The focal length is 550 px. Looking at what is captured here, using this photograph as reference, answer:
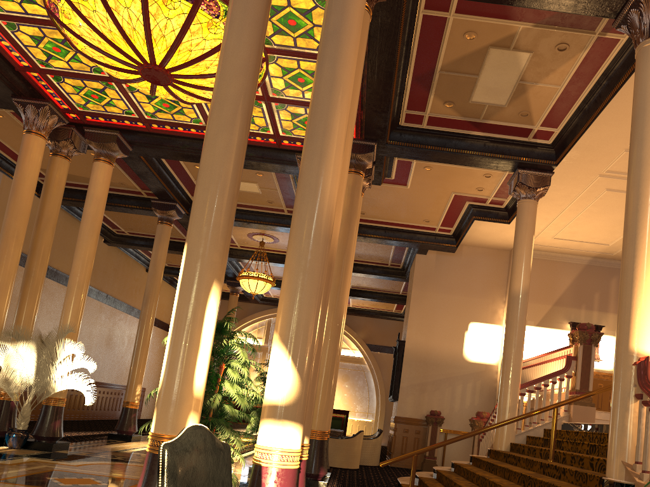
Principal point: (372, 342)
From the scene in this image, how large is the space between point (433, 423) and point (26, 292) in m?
9.63

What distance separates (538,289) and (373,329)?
12.2 metres

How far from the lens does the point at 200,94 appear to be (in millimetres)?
8323

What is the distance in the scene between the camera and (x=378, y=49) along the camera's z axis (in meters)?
7.09

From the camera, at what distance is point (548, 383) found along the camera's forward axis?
9.58 meters

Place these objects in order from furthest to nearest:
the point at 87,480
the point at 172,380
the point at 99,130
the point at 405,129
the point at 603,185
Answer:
the point at 603,185 → the point at 99,130 → the point at 405,129 → the point at 87,480 → the point at 172,380

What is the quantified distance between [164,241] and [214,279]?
1023cm

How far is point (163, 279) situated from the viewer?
23310 mm

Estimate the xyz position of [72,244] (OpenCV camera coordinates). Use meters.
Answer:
(-8.89, -2.91, 16.50)

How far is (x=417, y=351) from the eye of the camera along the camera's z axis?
49.7ft

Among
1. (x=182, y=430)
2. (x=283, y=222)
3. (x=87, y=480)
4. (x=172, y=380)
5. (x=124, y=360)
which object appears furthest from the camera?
(x=124, y=360)

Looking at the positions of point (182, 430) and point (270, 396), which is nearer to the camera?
point (182, 430)

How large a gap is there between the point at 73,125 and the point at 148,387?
15.2m

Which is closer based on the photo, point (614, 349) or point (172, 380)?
point (172, 380)

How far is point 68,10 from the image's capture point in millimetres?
7051

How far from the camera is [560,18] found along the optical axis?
6613 millimetres

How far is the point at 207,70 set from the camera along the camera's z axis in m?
7.68

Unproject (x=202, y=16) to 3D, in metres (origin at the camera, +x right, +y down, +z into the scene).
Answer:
(-2.14, -4.07, 6.91)

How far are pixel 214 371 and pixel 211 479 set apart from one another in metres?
2.17

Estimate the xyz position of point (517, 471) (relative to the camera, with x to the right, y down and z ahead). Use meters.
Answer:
(1.86, 1.60, 6.81)

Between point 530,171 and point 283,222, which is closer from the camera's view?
point 530,171

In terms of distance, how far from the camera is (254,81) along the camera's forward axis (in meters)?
4.69

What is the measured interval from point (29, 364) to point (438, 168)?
322 inches
